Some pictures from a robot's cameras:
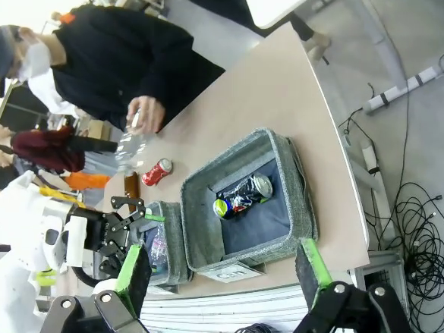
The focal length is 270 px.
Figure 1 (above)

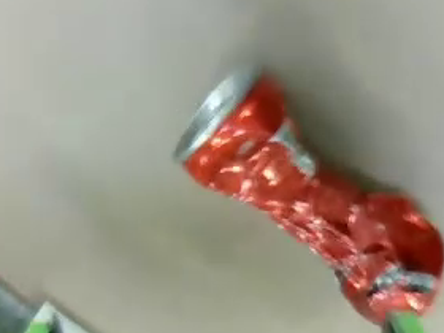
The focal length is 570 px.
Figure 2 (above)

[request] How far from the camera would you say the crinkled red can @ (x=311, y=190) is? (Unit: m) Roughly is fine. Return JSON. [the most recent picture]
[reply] {"estimate_m": 0.21}
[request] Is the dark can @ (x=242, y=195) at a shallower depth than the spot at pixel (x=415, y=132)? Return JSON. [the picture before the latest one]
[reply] {"estimate": true}
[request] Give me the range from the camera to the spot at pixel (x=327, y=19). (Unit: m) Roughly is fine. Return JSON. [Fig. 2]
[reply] {"estimate_m": 0.24}
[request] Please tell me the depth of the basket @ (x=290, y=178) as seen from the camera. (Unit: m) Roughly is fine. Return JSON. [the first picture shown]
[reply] {"estimate_m": 0.45}
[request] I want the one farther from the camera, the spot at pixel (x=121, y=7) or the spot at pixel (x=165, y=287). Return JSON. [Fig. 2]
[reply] {"estimate": "spot at pixel (x=165, y=287)"}
